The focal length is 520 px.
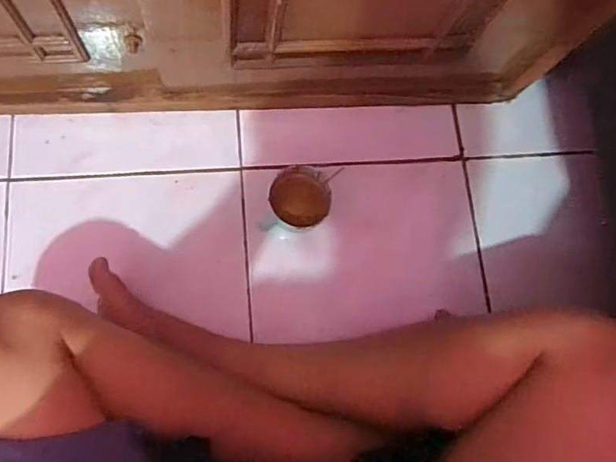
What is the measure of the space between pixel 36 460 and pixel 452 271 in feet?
1.70

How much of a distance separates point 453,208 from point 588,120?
7.21 inches

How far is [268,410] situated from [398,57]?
42.6 cm

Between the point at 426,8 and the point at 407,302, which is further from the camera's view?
the point at 407,302

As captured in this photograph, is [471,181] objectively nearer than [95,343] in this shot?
No

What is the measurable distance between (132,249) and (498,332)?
0.43 m

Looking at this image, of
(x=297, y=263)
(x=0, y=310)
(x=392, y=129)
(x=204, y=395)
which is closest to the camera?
(x=0, y=310)

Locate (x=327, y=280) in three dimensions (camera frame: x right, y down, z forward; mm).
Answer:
(24, 63, 686)

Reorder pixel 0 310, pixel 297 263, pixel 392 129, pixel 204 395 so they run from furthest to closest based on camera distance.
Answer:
pixel 392 129 → pixel 297 263 → pixel 204 395 → pixel 0 310

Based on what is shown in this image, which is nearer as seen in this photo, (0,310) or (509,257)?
(0,310)

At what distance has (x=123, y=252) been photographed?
2.115 feet

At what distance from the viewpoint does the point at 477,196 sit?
28.54 inches

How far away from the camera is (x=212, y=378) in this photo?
53.0 centimetres

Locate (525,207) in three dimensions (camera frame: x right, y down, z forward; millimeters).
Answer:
(284, -33, 719)

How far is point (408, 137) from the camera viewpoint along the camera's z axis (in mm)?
747

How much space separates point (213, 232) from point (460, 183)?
0.34 metres

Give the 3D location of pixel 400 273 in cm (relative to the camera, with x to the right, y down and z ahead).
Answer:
(11.8, 5.4, 70.0)

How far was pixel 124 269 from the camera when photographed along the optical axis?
64.1 centimetres

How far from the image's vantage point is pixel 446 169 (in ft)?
2.34

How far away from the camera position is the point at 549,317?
20.28 inches

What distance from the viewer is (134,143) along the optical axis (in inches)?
27.21

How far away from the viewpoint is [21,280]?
2.074 ft

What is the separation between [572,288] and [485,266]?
100 mm
